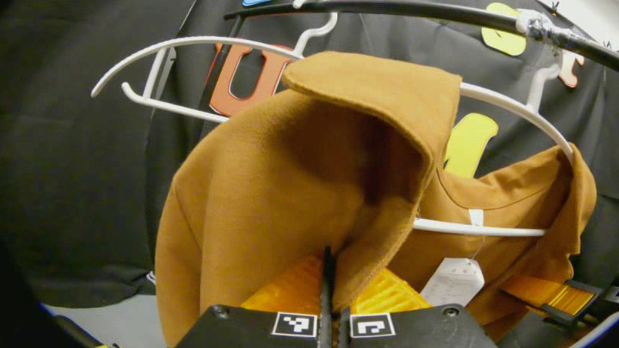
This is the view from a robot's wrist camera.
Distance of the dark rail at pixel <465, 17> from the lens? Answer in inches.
4.4
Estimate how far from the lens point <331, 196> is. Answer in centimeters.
11.8
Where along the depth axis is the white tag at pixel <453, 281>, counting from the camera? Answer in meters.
0.134
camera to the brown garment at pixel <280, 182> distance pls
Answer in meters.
0.114
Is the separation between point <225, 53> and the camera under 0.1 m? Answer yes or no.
no
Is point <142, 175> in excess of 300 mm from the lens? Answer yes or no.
yes
